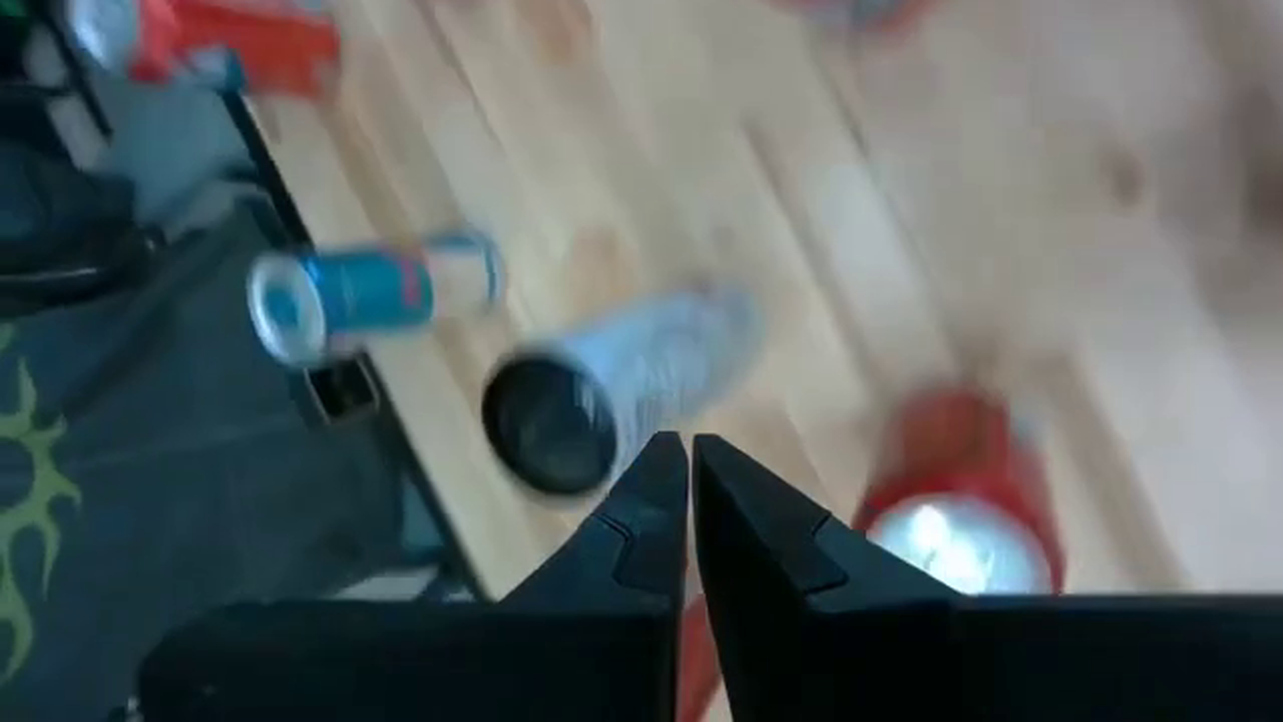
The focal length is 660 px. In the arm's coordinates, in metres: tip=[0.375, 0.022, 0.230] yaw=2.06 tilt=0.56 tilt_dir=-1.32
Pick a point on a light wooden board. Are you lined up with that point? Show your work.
Light wooden board: pixel (959, 181)
Going straight down, the gripper lands at: (922, 296)
Error right in the image ≈ 0.010 m
Error up in the image ≈ 0.051 m
Image right, in the arm's axes = (cos(yaw), sin(yaw)) = (cos(2.06), sin(2.06)) = (-0.470, 0.883)
Image up, in the arm's axes = (-sin(yaw), cos(yaw)) = (-0.883, -0.470)
Move = error right × image right + error up × image up = 0.010 × (-0.470, 0.883) + 0.051 × (-0.883, -0.470) = (-0.050, -0.015) m
New position = tip + move = (0.375, 0.022) + (-0.050, -0.015) = (0.325, 0.007) m
Distance to move = √((-0.050)² + (-0.015)²) = 0.052 m
Lined up (within 0.02 m)? 0.052 ≥ 0.02, so no
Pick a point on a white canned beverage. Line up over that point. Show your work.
White canned beverage: pixel (598, 388)
Going straight down, the gripper lands at: (922, 296)
Error right in the image ≈ -0.071 m
Error up in the image ≈ -0.014 m
Image right, in the arm's axes = (cos(yaw), sin(yaw)) = (cos(2.06), sin(2.06)) = (-0.470, 0.883)
Image up, in the arm's axes = (-sin(yaw), cos(yaw)) = (-0.883, -0.470)
Move = error right × image right + error up × image up = -0.071 × (-0.470, 0.883) + (-0.014) × (-0.883, -0.470) = (0.046, -0.056) m
New position = tip + move = (0.375, 0.022) + (0.046, -0.056) = (0.421, -0.034) m
Distance to move = √(0.046² + (-0.056)²) = 0.072 m
Lined up to begin with (within 0.02 m)? 0.072 ≥ 0.02, so no
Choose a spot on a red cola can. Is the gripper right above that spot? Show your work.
Red cola can: pixel (237, 47)
Going straight down, the gripper lands at: (922, 296)
Error right in the image ≈ -0.356 m
Error up in the image ≈ 0.128 m
Image right, in the arm's axes = (cos(yaw), sin(yaw)) = (cos(2.06), sin(2.06)) = (-0.470, 0.883)
Image up, in the arm's axes = (-sin(yaw), cos(yaw)) = (-0.883, -0.470)
Move = error right × image right + error up × image up = -0.356 × (-0.470, 0.883) + 0.128 × (-0.883, -0.470) = (0.054, -0.375) m
New position = tip + move = (0.375, 0.022) + (0.054, -0.375) = (0.429, -0.353) m
Distance to move = √(0.054² + (-0.375)²) = 0.379 m
Lined up (within 0.02 m)? 0.379 ≥ 0.02, so no
